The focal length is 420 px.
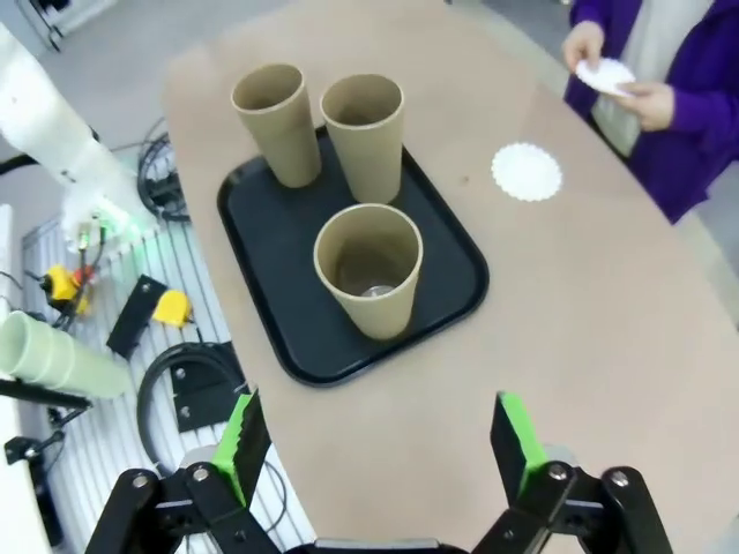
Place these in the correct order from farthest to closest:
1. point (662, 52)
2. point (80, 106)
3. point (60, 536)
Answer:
point (80, 106) > point (60, 536) > point (662, 52)

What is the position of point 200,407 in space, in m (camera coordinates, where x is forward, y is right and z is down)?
(0.585, -0.270, 0.184)

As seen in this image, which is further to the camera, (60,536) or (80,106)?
(80,106)

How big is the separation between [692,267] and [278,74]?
0.59 meters

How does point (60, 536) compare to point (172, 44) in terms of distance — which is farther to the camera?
point (172, 44)

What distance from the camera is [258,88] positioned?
44.6 centimetres

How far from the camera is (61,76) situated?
2.19m

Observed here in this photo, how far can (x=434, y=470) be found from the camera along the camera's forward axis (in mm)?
409

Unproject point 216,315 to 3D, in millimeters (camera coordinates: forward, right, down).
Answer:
(651, -262, 46)

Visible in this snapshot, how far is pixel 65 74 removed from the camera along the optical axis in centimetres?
218.7

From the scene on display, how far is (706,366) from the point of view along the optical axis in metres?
0.41

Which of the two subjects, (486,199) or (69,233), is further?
(69,233)

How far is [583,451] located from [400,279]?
11.11 inches

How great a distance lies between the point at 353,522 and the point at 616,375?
33.5cm

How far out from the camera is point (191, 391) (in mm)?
595

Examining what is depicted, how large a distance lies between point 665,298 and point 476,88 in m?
0.42

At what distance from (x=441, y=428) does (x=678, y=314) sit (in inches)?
13.26

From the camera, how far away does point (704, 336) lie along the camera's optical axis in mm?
424

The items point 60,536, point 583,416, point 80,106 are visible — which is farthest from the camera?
point 80,106

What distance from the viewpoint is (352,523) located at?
39.5 cm

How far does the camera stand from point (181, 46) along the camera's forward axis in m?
2.02

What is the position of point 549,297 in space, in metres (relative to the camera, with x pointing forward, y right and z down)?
(0.466, 0.202, 0.012)

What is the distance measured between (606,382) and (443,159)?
1.162 feet
